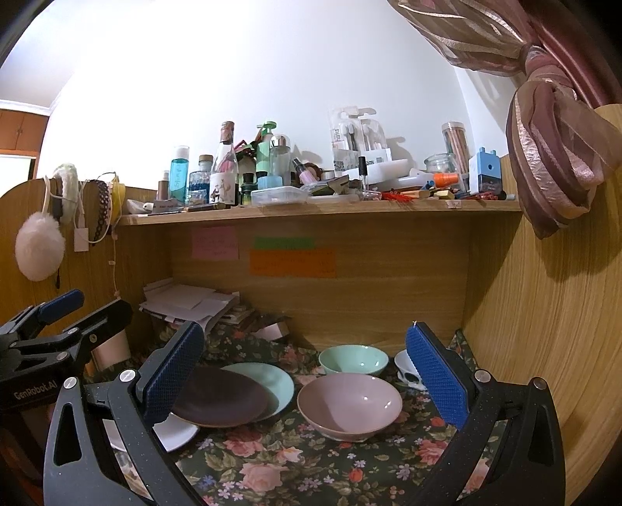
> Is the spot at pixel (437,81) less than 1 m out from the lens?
yes
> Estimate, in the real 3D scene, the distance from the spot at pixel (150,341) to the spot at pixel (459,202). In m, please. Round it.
0.69 m
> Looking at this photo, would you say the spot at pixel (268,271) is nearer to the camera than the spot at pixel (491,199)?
no
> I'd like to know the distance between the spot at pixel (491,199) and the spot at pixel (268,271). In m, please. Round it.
0.48 m
